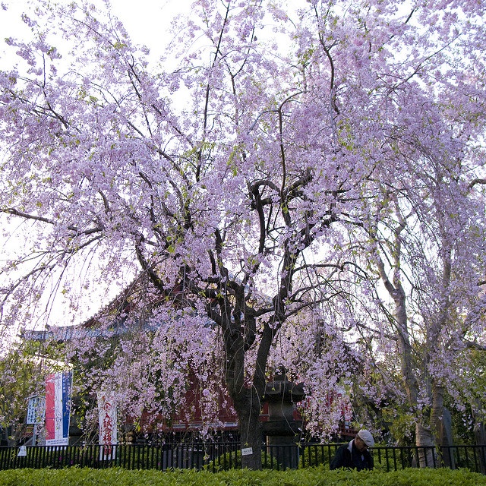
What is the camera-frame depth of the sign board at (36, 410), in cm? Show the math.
Edge pixels: (36, 396), (34, 424)
True size across the view ≈ 39.9 cm
Size in pixels = √((36 − 34)² + (424 − 396)²) = 28 px
Focal length ≈ 490 px
Distance = focal length × true size ÷ size in pixels = 490 × 39.9 ÷ 28 = 698.2 cm
